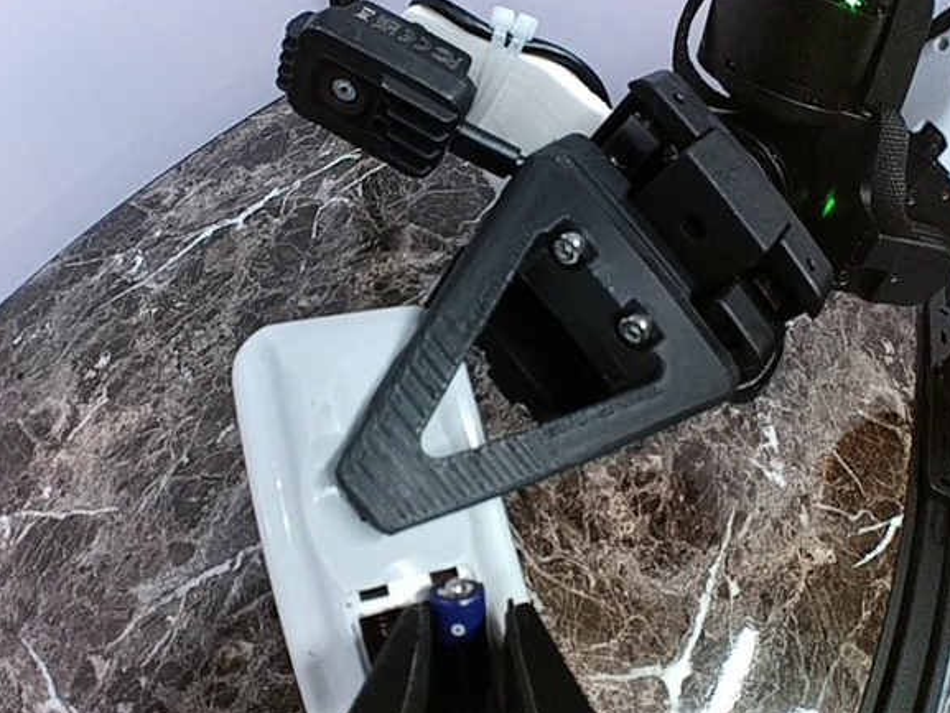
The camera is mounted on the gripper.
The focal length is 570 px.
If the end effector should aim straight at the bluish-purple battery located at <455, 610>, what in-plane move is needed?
To center the bluish-purple battery located at <455, 610> on the tool axis, the gripper moves 0.002 m left and 0.011 m up.

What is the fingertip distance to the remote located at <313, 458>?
The distance separating the remote located at <313, 458> from the fingertips is 0.042 m.

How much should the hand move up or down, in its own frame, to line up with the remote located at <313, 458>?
The gripper's vertical error to the remote located at <313, 458>, expressed in its own frame, is 0.025 m up.

